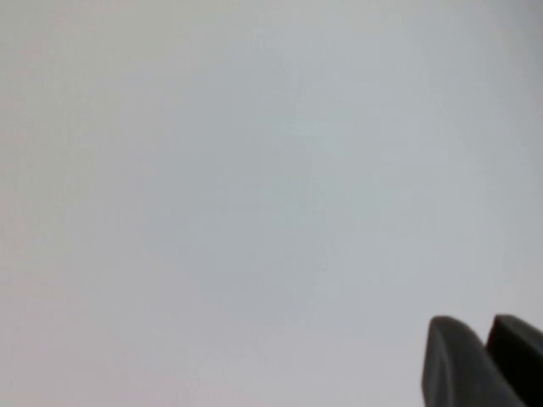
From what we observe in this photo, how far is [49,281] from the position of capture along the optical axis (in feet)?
1.535

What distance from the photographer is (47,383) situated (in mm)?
465

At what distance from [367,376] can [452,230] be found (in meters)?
0.172

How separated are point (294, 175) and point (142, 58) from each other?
178 millimetres

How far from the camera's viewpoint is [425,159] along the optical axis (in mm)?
527

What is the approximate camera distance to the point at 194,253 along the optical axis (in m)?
0.488

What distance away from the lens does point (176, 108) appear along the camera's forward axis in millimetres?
482

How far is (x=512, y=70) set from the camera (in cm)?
54.0

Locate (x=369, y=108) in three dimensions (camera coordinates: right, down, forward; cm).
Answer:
(9.9, -10.6, 51.6)

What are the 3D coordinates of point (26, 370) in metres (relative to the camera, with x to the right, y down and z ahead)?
(-0.217, 0.138, 0.463)

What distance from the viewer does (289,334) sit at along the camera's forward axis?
0.503 m

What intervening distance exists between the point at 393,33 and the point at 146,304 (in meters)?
0.358

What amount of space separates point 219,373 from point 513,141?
1.256 feet

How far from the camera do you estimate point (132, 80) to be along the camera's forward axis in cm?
47.5

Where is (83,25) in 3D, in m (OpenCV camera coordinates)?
(-0.167, -0.171, 0.465)

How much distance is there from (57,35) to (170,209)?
18.4 centimetres

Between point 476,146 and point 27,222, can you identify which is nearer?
point 27,222

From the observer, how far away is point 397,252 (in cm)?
52.3

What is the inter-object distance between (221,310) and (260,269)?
0.054 m
